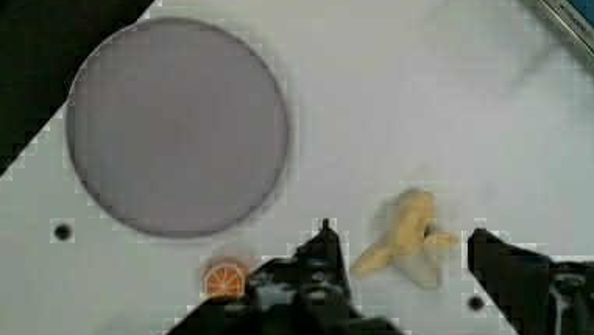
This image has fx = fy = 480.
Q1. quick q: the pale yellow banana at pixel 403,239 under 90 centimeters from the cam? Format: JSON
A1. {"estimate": true}

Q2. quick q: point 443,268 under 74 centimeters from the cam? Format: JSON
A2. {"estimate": true}

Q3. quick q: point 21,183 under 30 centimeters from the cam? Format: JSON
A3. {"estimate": false}

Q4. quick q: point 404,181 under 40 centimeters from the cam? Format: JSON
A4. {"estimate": false}

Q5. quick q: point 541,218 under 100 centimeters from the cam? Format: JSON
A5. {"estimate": true}

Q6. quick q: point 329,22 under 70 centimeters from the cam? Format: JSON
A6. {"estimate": true}

